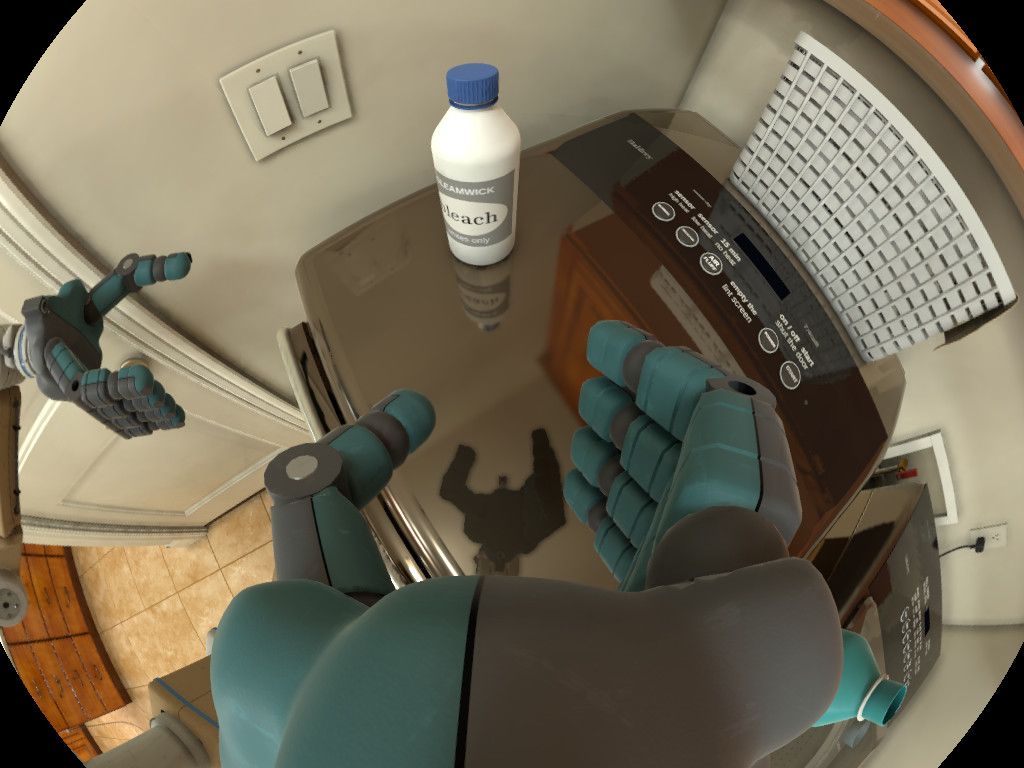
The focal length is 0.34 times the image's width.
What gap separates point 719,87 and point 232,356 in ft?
3.62

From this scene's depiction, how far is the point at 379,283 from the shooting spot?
343mm

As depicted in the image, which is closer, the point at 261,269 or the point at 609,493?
the point at 609,493

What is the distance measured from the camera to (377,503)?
12.51 inches

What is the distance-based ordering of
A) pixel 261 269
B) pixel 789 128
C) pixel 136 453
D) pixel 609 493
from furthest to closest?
pixel 136 453
pixel 261 269
pixel 789 128
pixel 609 493

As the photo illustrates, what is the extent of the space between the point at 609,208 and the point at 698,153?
20.7cm

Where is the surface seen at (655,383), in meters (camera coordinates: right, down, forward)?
(0.049, 0.000, 0.112)

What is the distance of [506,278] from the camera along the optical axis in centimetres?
34.7

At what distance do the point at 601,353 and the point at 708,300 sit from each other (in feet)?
0.95

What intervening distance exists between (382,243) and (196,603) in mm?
1910

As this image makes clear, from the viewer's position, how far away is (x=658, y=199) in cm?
37.5

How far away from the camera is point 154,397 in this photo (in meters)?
0.17

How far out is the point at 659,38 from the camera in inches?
13.61

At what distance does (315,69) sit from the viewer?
207 millimetres

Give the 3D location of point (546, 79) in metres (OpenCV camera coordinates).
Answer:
(0.052, -0.461, 0.378)

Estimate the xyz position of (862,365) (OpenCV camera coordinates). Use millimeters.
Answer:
(484, -26, 301)

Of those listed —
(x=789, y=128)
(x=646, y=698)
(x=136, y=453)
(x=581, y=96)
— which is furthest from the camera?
(x=136, y=453)

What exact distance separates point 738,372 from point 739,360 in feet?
0.05

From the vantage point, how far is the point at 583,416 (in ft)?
0.54

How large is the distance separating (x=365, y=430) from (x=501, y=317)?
0.23m

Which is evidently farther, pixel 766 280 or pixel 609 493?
pixel 766 280

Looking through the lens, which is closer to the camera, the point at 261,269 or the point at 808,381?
the point at 808,381

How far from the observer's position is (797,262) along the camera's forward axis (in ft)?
1.11
